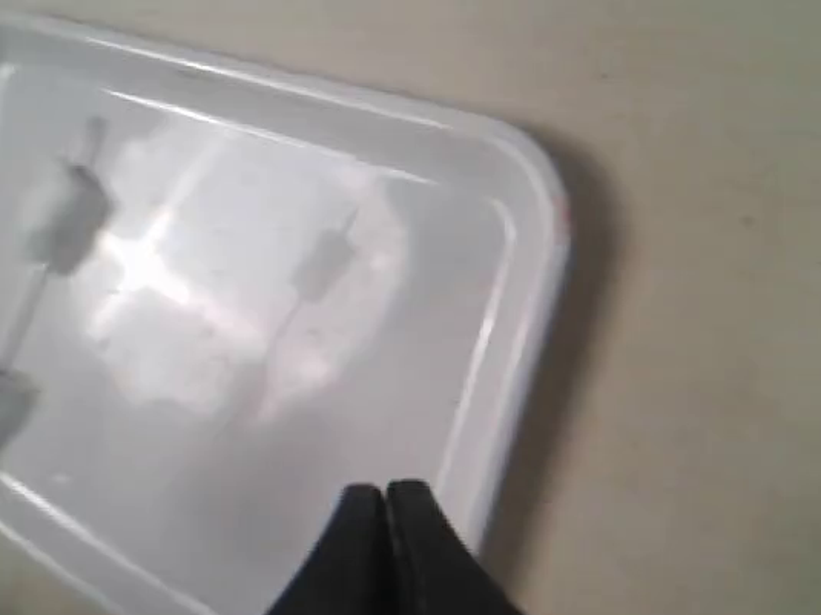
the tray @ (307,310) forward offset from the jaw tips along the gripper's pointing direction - 12.1 cm
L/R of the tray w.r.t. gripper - left
